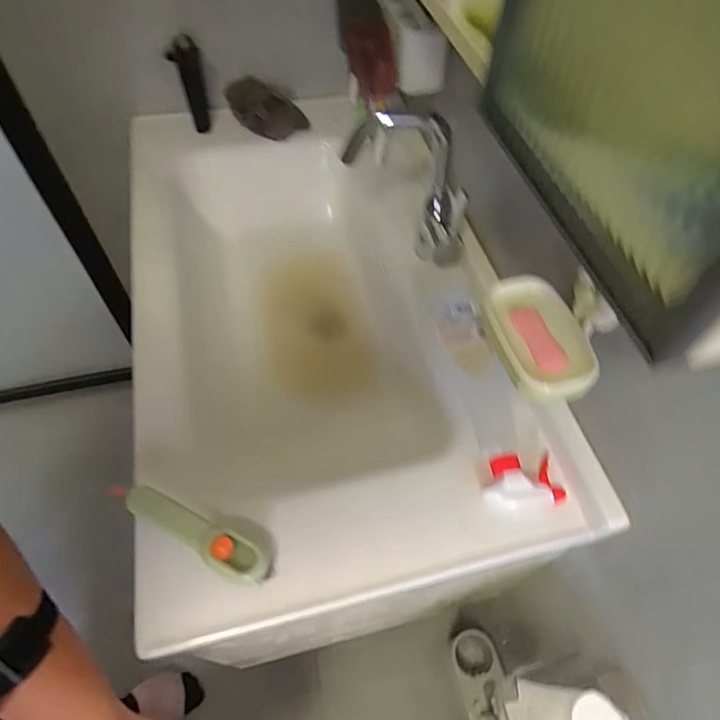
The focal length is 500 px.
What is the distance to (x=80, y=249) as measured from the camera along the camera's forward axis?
3.906 feet

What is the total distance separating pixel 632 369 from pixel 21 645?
593 millimetres

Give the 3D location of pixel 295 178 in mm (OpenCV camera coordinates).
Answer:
(-119, -334, 923)

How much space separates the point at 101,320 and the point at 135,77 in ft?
2.418

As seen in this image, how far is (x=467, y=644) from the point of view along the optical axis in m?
1.106

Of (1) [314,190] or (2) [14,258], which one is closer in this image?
(1) [314,190]

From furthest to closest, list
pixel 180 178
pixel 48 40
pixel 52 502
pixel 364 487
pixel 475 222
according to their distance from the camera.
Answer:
pixel 52 502, pixel 180 178, pixel 48 40, pixel 475 222, pixel 364 487

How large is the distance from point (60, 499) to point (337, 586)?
124.8 cm

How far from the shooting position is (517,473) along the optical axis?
549mm

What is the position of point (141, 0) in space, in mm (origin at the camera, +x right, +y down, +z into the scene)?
(-326, -536, 751)

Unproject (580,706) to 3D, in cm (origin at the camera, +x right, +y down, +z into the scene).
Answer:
(23.8, 37.5, 54.4)

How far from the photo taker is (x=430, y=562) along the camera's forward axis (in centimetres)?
52.0

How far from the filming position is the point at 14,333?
4.560 feet

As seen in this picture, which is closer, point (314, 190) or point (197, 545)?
point (197, 545)

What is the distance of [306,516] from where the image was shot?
1.813ft

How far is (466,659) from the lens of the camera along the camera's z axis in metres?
1.091

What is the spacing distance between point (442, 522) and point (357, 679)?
1051mm

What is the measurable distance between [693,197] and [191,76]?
84.2cm

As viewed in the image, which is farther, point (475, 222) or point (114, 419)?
point (114, 419)

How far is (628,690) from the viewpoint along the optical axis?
57.7 cm

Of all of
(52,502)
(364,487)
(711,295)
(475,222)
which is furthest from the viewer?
(52,502)

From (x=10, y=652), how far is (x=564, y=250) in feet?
2.369

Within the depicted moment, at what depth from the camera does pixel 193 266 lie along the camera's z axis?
3.524 ft
